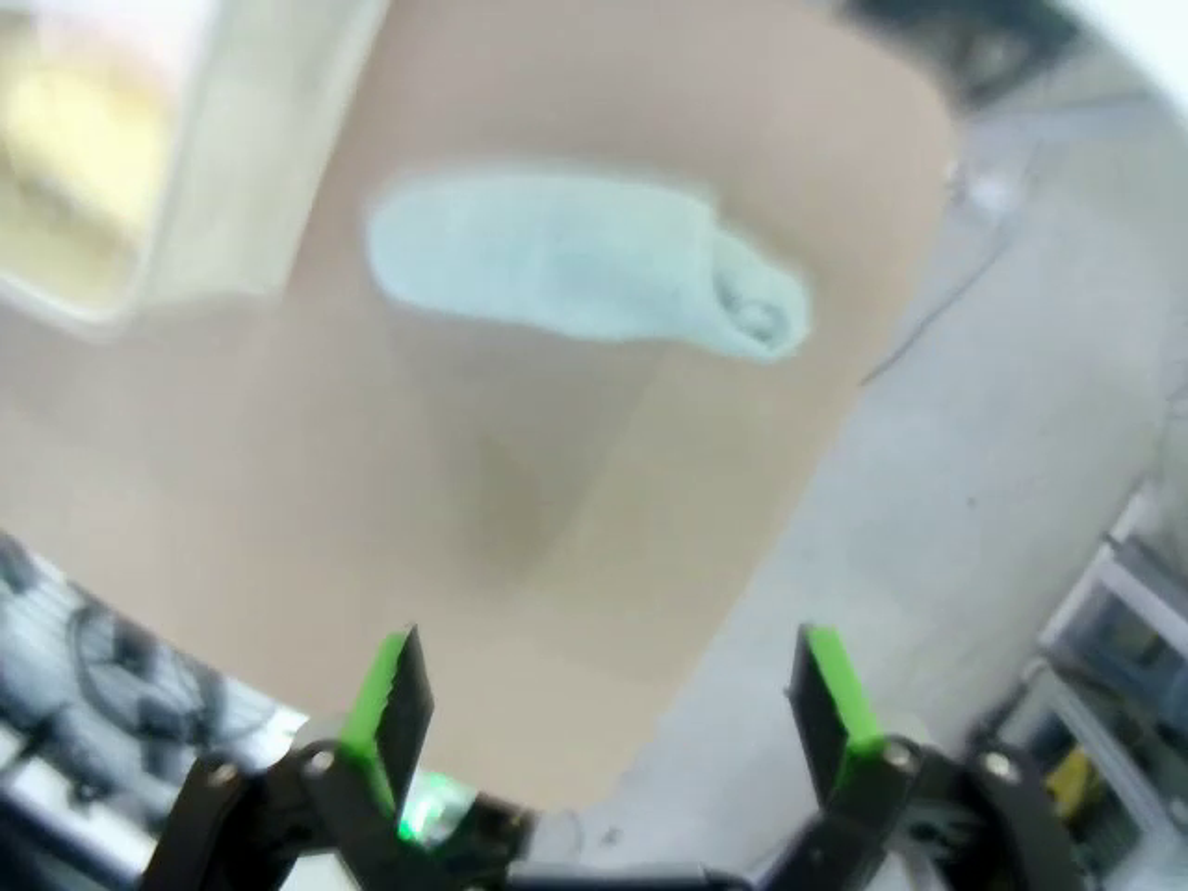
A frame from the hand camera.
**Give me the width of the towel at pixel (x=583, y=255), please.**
The towel at pixel (x=583, y=255): about 9.2cm.

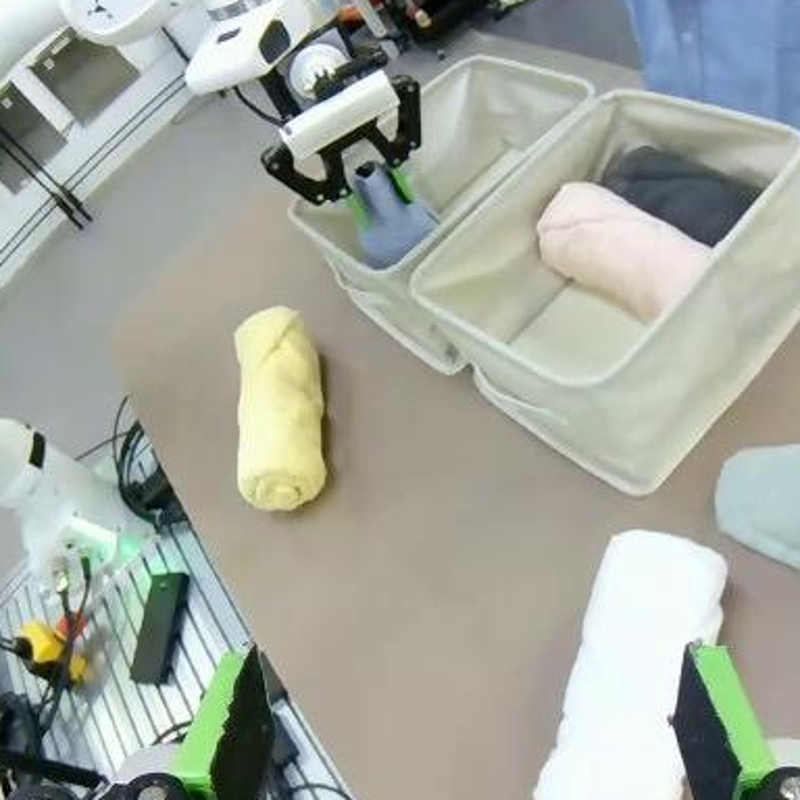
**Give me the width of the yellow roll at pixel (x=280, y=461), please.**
The yellow roll at pixel (x=280, y=461): about 8.2cm.

